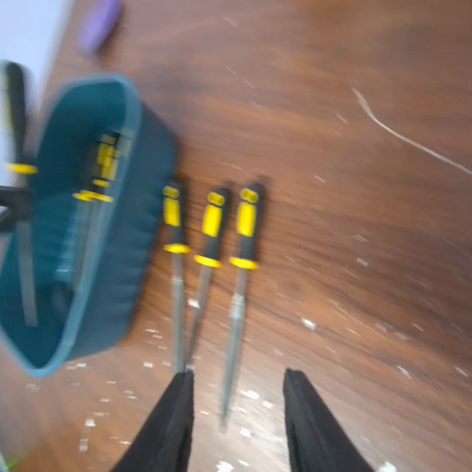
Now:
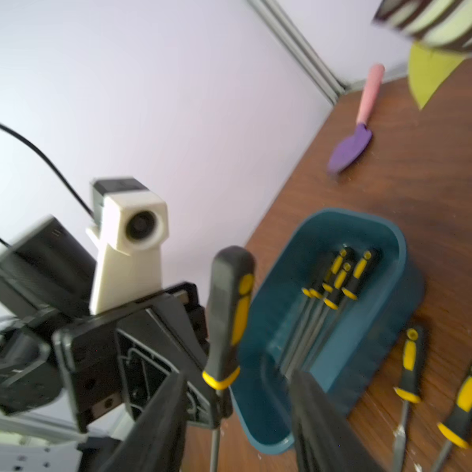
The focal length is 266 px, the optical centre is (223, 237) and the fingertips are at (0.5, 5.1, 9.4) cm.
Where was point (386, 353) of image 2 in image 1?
[158, 221]
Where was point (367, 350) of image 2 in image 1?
[134, 220]
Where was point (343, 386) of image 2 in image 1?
[119, 264]
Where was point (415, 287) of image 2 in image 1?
[165, 145]
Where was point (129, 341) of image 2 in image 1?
out of view
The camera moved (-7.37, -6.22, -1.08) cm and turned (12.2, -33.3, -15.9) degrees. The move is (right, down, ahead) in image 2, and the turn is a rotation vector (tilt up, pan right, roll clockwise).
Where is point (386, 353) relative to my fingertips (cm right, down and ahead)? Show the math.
Match in image 1: (158, 221)
Lens distortion: small
Without the rotation = (158, 221) rotated by (-12.2, 33.3, 15.9) degrees = (315, 284)
Shift in x = 315 - 386 = -71 px
Pixels from centre = 315 - 223 = 92 px
Depth = (focal length * move right - pixels from centre * move ahead) / shift = (266 * (-7.37) - 92 * (-1.08)) / (-71) = (-1960.42 - (-99.36)) / (-71) = -1861.06 / (-71) = 26.2 cm
Right of the camera ~ 15.9 cm
Down from the camera ~ 10.7 cm
Offset = (right, down, depth) - fingertips = (15.9, 10.7, 26.2) - (0.5, 5.1, 9.4) = (15.4, 5.6, 16.8) cm
Between the fingers? no
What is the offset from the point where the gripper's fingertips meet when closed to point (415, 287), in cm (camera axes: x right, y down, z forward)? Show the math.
Match in image 1: (165, 145)
Lens distortion: small, but non-square pixels can throw off triangulation
Estimated depth ~ 24.3 cm
Right of the camera ~ 17.5 cm
Down from the camera ~ 4.3 cm
Offset = (right, down, depth) - fingertips = (17.5, 4.3, 24.3) - (0.5, 5.1, 9.4) = (17.0, -0.8, 14.9) cm
Between the fingers? no
